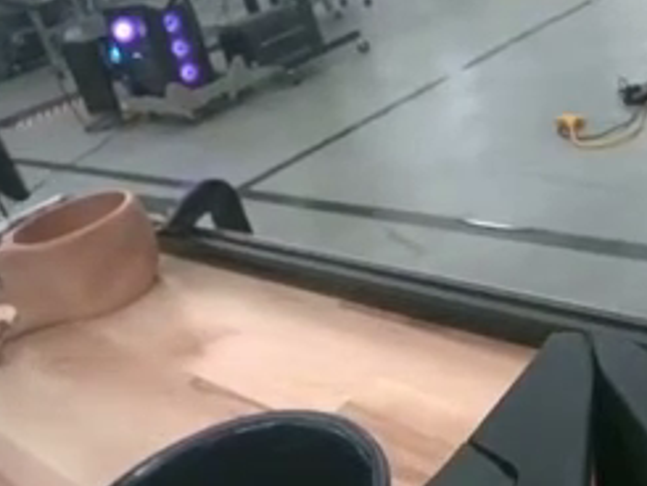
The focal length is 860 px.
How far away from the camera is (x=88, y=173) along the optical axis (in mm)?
4560

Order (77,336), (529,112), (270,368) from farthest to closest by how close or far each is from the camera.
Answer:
1. (529,112)
2. (77,336)
3. (270,368)

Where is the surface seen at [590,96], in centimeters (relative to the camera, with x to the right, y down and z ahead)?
(112.0, -61.9, 345.1)

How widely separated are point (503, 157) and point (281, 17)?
2.368 meters

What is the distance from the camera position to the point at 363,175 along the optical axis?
3.438 meters

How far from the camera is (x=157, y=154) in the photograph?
4546 millimetres

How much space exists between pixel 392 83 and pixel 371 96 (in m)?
0.168

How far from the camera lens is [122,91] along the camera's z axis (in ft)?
17.335

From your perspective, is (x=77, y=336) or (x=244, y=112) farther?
(x=244, y=112)

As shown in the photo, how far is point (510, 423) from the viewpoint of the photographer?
7.5 cm

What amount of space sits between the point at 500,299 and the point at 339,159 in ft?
10.657

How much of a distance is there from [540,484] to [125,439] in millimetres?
452

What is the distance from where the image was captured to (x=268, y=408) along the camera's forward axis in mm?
473

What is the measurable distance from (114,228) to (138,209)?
31mm

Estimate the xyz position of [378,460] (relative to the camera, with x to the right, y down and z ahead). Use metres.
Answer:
(0.017, 0.065, 0.259)

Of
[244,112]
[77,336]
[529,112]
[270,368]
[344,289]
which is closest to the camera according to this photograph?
[270,368]

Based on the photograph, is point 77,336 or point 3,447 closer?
point 3,447

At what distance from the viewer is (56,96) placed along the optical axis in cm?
594.8

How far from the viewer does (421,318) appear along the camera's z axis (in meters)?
0.503

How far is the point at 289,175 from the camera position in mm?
3708

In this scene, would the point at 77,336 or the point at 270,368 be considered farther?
the point at 77,336

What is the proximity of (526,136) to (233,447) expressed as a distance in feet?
10.178

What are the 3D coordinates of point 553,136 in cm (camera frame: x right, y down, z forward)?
(88.7, -41.4, 319.9)
